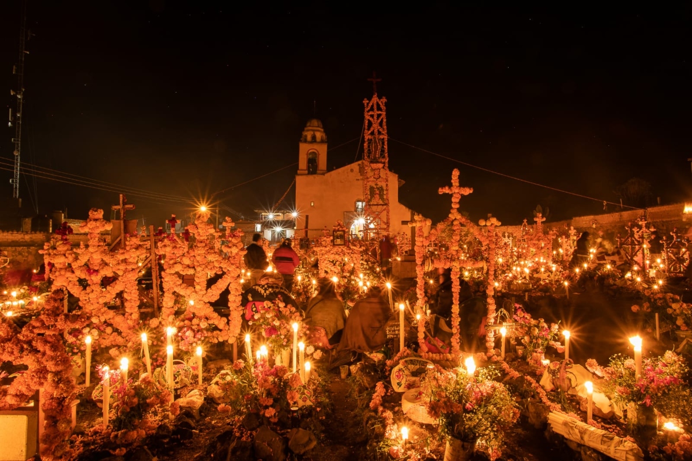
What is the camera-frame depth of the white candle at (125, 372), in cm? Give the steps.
Edge pixels: (125, 356), (123, 384)
True span across the line of sight ≈ 33.8 cm
Span in pixels = √((125 − 123)² + (384 − 356)²) = 28 px
Focal length ≈ 380 px
Depth = focal length × true span ÷ span in pixels = 380 × 33.8 ÷ 28 = 458.7 cm
